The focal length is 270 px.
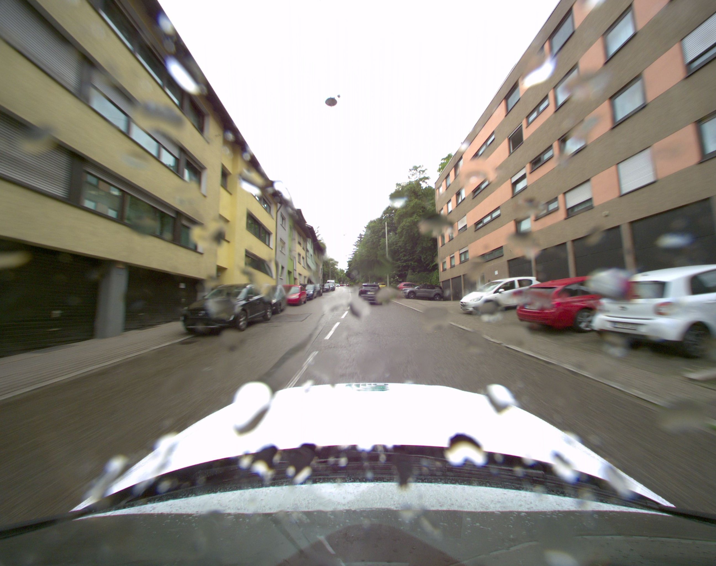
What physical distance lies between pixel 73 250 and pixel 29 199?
1.35m

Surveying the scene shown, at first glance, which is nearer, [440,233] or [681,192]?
[681,192]

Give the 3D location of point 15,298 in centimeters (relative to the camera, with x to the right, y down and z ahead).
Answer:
(-776, 37, 599)

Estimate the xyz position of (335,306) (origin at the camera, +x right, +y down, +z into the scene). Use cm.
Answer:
(-186, 165, 1783)

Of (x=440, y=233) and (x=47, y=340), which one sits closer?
(x=47, y=340)

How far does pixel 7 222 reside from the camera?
542 centimetres

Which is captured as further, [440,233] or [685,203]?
[440,233]

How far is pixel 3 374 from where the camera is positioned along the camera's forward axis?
4.79 metres

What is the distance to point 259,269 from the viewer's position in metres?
21.0

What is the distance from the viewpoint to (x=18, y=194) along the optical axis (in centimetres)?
565

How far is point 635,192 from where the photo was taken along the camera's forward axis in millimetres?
9554

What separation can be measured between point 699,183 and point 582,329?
561cm

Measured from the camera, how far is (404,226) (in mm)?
35906

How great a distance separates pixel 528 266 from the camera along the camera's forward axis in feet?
50.3

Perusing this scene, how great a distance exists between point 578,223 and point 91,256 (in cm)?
1767

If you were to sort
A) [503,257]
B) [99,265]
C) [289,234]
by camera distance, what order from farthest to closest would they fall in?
[289,234]
[503,257]
[99,265]

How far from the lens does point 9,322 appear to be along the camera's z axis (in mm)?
5808

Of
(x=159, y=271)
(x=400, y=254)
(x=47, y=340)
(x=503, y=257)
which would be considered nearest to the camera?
(x=47, y=340)

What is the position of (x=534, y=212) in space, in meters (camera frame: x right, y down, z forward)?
(9.43, -3.71, 14.70)

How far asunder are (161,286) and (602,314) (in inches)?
558

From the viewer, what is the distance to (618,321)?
5.75 meters

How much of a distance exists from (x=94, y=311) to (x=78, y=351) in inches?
67.3

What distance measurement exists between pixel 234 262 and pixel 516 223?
17.2m
